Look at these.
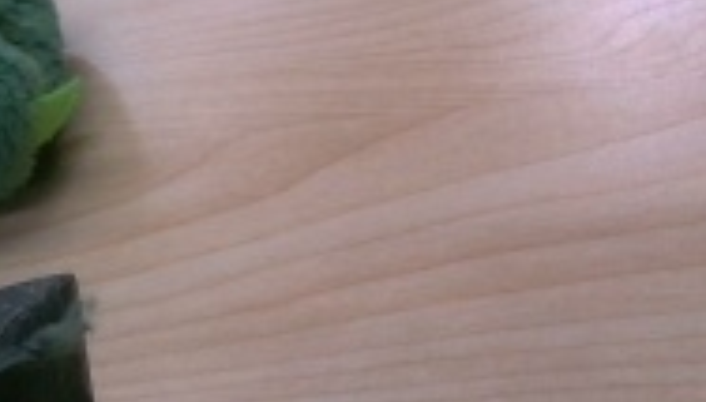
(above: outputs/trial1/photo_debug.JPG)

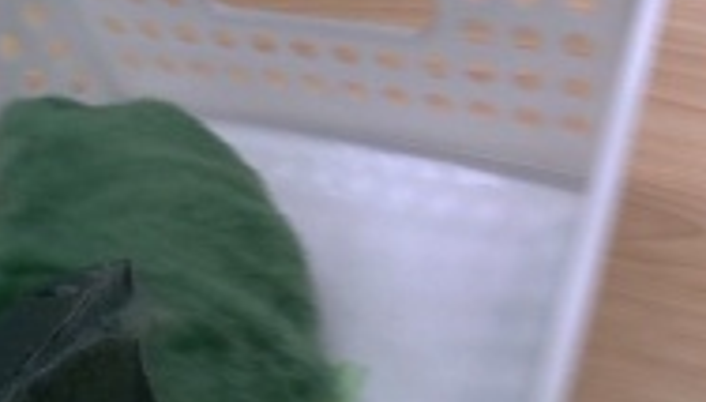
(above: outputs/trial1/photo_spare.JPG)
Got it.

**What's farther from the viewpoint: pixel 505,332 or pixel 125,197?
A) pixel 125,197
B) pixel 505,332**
B)

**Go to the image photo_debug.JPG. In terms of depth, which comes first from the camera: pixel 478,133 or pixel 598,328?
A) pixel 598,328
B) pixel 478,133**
A)

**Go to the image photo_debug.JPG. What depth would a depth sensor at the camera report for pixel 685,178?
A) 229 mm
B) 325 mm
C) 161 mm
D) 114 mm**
C)

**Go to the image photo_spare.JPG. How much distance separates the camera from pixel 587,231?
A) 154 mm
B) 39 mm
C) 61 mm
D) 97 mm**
A)

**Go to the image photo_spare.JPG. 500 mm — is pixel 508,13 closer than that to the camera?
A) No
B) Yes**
B)

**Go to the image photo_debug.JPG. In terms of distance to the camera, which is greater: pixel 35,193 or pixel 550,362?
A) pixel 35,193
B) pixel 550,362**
A)

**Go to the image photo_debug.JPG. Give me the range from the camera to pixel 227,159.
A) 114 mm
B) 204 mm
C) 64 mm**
B)

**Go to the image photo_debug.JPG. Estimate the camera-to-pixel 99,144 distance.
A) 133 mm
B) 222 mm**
B)

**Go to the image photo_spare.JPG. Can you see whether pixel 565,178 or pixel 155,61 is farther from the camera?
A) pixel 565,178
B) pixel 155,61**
B)

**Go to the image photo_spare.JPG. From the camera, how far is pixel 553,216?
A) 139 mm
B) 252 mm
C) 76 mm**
B)

